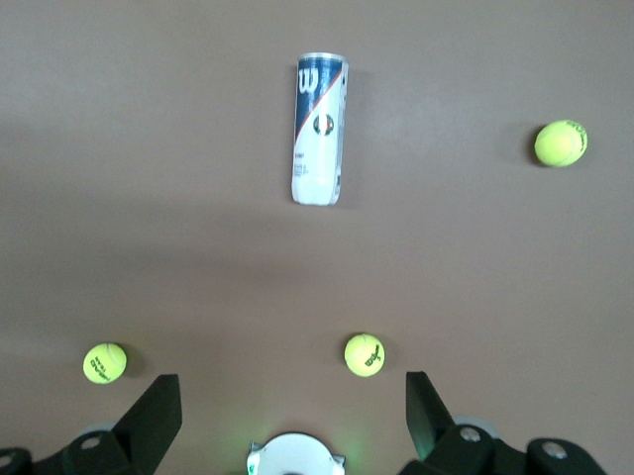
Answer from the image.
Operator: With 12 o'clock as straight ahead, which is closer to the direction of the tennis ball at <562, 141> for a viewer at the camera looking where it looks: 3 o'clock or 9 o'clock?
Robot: 3 o'clock
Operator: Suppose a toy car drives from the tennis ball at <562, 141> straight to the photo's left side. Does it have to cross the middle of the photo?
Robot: yes
